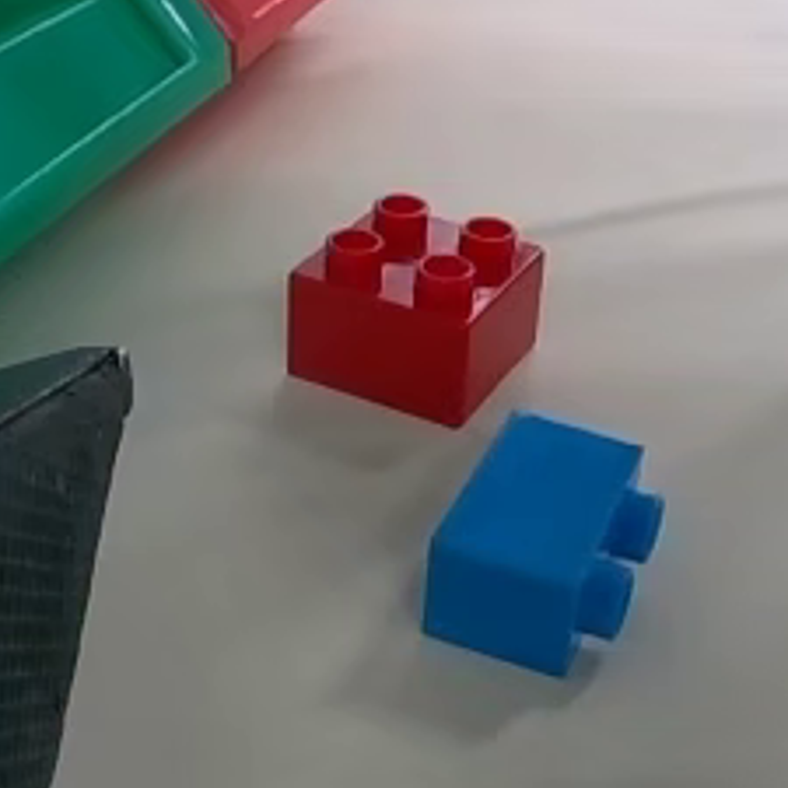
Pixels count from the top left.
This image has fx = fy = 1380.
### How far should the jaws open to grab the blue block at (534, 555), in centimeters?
2.4 centimeters

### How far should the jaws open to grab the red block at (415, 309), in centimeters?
4.1 centimeters

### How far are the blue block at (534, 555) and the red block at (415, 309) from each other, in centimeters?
5.6 centimeters

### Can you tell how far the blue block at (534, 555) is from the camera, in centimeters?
16.5 centimeters

